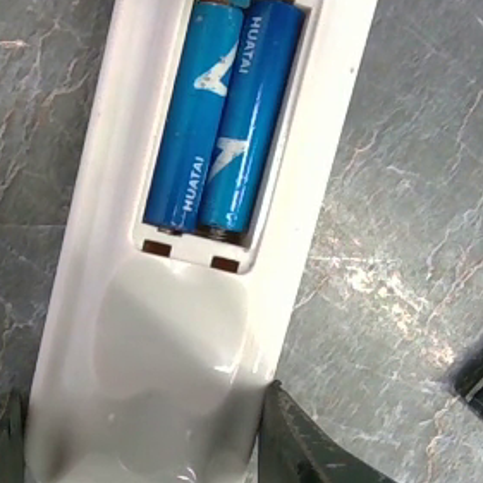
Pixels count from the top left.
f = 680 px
Longest side of the blue battery at (208, 54) — how long?
Answer: 4.2 cm
